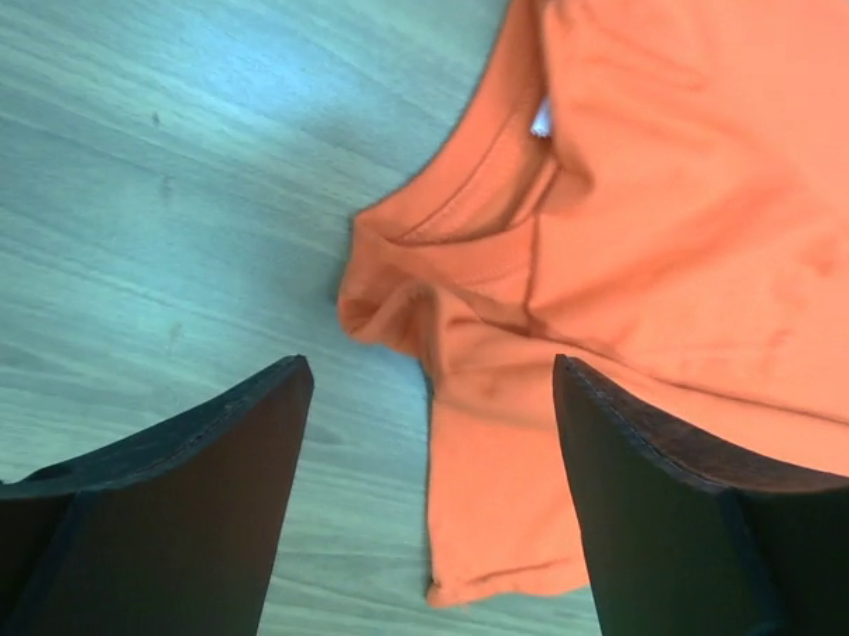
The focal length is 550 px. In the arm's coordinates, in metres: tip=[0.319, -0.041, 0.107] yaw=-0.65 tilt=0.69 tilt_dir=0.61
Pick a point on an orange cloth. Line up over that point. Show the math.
Orange cloth: pixel (693, 242)
Spot straight below the gripper: (391, 301)
Error right in the picture ≈ 0.152 m
Error up in the picture ≈ 0.016 m
Picture right, in the arm's axes = (cos(yaw), sin(yaw)) = (cos(-0.65), sin(-0.65)) = (0.796, -0.605)
Picture up, in the arm's axes = (-sin(yaw), cos(yaw)) = (0.605, 0.796)
Move = error right × picture right + error up × picture up = 0.152 × (0.796, -0.605) + 0.016 × (0.605, 0.796) = (0.131, -0.079) m
Goal = tip + move = (0.319, -0.041) + (0.131, -0.079) = (0.450, -0.120) m
Distance to move = √(0.131² + (-0.079)²) = 0.153 m
Lined up already (within 0.02 m)? 0.153 ≥ 0.02, so no
